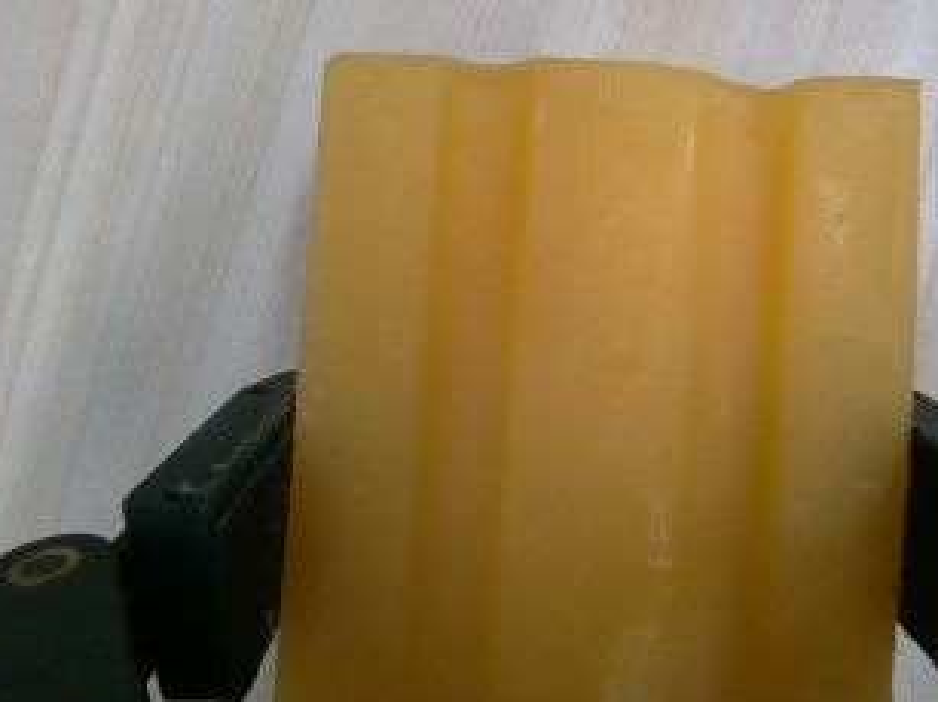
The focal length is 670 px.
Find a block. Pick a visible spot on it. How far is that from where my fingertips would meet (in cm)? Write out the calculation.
Where the fingertips would meet: pixel (570, 410), depth ≈ 11.4 cm
Block: pixel (606, 413), depth ≈ 6.9 cm
Ahead = object depth − fingertip depth = 6.9 − 11.4 = -4.5 cm
Right of the fingertips ≈ 0.0 cm
Down from the fingertips ≈ -0.3 cm
Total distance = √(ahead² + right² + down²) = √((-4.5)² + 0.0² + (-0.3)²) = 4.5 cm
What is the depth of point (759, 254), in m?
0.069
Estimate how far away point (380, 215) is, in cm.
7.1
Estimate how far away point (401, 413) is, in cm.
7.1
